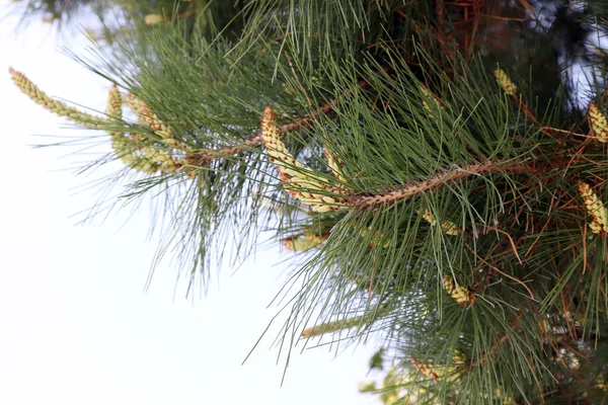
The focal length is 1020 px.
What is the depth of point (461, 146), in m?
0.806
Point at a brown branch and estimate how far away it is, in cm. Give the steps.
Location: (438, 182)
Edge pixels: (345, 203), (533, 164)
Size in pixels = √((533 − 345)² + (203 − 164)²) = 192 px
True size ≈ 14.9 cm
Depth = focal length × true size ÷ size in pixels = 1020 × 14.9 ÷ 192 = 79.2 cm
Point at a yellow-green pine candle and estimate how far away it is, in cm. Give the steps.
Location: (288, 172)
Edge pixels: (261, 116), (324, 212)
Size in pixels = √((324 − 261)² + (212 − 116)²) = 115 px
True size ≈ 8.6 cm
Depth = focal length × true size ÷ size in pixels = 1020 × 8.6 ÷ 115 = 76.3 cm
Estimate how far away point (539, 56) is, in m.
1.108
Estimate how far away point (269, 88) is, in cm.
98.4
